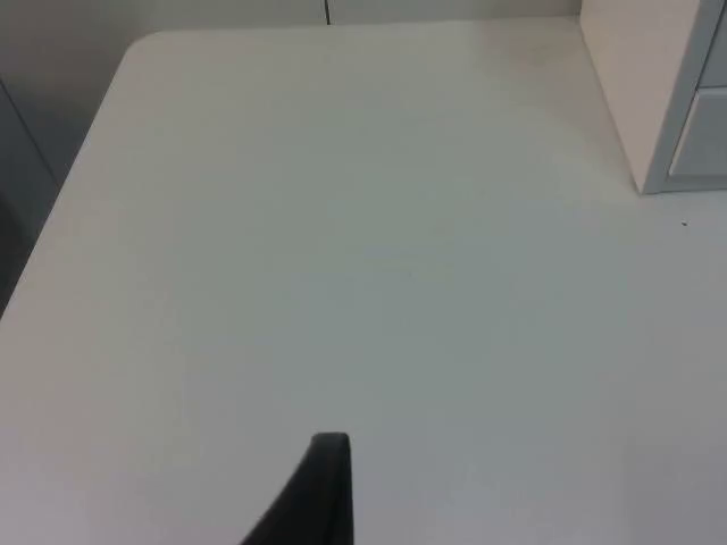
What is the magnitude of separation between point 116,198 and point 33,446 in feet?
0.76

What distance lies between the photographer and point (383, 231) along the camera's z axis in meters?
0.55

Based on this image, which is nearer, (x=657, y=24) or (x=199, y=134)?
(x=657, y=24)

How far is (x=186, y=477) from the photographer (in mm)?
425

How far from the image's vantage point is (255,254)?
0.54 meters

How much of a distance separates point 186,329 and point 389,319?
0.14 m

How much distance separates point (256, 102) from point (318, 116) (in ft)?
0.22

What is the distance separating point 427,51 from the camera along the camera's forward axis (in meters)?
0.71

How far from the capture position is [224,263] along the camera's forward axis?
539mm

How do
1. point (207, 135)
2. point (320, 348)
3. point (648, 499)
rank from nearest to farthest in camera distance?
point (648, 499), point (320, 348), point (207, 135)

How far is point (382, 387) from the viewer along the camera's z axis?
457 millimetres

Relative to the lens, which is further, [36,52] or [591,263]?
[36,52]

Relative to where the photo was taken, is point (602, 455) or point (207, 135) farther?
point (207, 135)

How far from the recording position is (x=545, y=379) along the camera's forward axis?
17.86 inches

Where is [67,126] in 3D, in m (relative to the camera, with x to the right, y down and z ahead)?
(-0.369, -0.195, 0.864)

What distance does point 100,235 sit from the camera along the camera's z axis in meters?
0.57

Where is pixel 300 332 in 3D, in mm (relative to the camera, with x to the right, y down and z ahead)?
(-48, 33, 491)

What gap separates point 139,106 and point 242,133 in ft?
0.39

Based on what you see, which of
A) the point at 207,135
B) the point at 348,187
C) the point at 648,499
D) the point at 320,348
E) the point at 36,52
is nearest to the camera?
the point at 648,499

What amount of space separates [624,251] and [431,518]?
0.25 metres

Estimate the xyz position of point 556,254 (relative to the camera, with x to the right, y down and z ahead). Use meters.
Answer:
(0.141, -0.023, 0.523)

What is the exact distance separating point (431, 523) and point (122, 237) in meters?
0.34

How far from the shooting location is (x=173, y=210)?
0.58 metres
